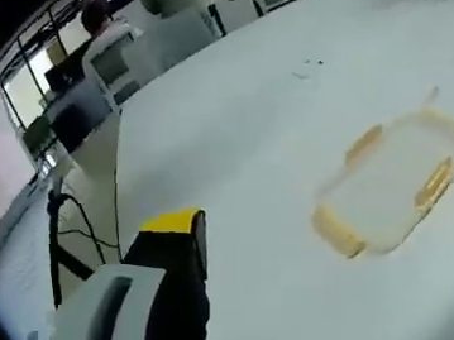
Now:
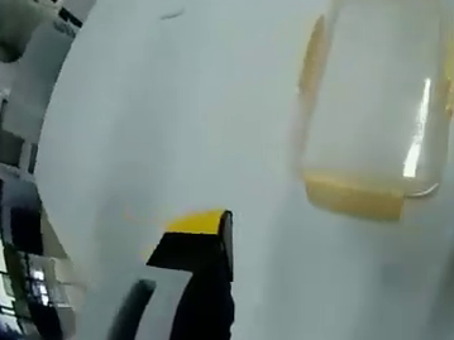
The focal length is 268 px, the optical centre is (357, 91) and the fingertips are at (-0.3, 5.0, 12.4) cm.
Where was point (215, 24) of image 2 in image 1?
[323, 98]
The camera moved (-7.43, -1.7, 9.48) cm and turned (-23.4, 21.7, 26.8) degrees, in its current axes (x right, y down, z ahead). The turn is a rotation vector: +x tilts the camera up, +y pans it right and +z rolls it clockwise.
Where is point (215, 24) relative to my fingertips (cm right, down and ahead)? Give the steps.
Same point in image 1: (323, 98)
Lens distortion: too large to triangulate
Estimated depth ≈ 27.3 cm
Right of the camera ≈ -16.5 cm
Down from the camera ≈ -7.8 cm
From the fingertips = (right, down, depth) - fingertips = (-16.5, -7.8, 27.3) - (-0.3, 5.0, 12.4) = (-16.2, -12.8, 14.9) cm
Between the fingers? no
